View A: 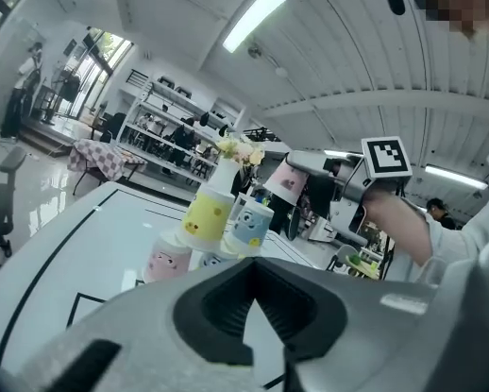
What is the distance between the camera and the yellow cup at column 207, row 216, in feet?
about 0.6 ft

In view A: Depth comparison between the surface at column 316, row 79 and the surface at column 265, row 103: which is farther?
the surface at column 265, row 103

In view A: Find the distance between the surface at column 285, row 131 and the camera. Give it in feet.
about 13.1 ft

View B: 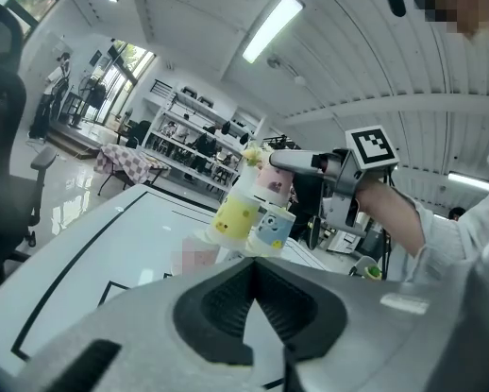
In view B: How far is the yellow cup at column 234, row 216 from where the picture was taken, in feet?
about 0.7 ft

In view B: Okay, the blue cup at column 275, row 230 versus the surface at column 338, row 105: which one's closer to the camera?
the blue cup at column 275, row 230

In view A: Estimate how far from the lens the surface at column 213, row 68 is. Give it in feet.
about 7.9 ft

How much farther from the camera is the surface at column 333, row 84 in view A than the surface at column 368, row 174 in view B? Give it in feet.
4.7 ft

